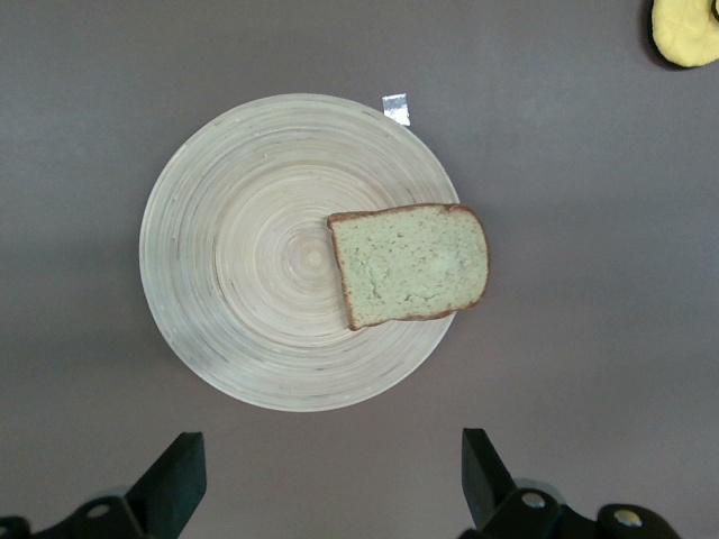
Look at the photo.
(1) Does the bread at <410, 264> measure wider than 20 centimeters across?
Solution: no
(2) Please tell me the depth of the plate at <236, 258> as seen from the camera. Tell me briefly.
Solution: Depth: 42.1 centimeters.
